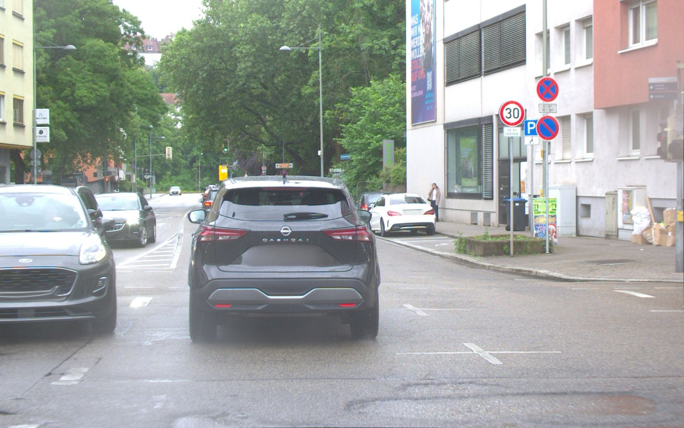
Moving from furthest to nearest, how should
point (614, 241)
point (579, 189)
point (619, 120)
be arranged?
1. point (579, 189)
2. point (619, 120)
3. point (614, 241)

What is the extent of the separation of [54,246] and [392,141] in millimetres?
55603

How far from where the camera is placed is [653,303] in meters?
16.0

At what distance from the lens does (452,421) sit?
25.8ft

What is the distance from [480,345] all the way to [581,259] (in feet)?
48.6

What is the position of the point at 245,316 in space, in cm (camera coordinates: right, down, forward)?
(-84, 95, 1089)

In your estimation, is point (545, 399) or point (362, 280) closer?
point (545, 399)

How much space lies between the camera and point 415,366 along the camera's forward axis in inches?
396

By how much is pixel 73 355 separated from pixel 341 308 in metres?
2.44

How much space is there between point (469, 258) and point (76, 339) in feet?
58.4

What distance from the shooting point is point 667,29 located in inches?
1173

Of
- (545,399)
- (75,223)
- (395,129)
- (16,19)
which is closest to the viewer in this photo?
(545,399)

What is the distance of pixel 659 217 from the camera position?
3102cm

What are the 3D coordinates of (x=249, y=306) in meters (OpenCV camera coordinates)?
(-0.79, 0.84, 10.71)

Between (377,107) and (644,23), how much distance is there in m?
36.4

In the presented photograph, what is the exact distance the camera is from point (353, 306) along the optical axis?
35.4 ft

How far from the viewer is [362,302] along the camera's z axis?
10748 mm

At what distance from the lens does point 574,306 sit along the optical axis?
50.6ft

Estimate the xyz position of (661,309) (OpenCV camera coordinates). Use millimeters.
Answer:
(4036, 1239, 15339)

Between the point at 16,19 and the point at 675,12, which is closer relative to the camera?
the point at 675,12

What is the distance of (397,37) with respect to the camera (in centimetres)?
7321

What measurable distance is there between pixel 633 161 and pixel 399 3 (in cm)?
4558

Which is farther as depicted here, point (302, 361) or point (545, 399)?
point (302, 361)
